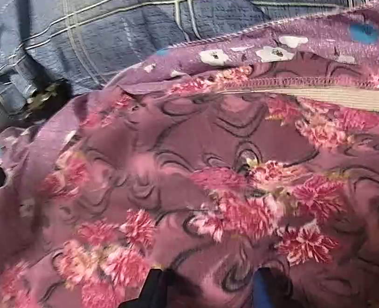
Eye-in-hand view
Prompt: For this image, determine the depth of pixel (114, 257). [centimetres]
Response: About 14.6 cm

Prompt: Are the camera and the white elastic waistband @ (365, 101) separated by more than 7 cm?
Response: Yes

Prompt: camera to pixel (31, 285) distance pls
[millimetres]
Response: About 156 mm

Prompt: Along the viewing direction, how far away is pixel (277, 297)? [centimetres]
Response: About 9.3 cm

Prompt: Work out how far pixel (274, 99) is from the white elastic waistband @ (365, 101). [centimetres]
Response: About 6.2 cm

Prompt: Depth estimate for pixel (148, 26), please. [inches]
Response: About 10.2 in

